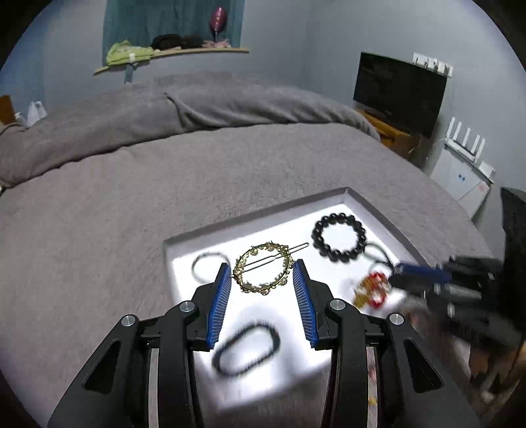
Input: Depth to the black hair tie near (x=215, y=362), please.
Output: approx. 15.0 centimetres
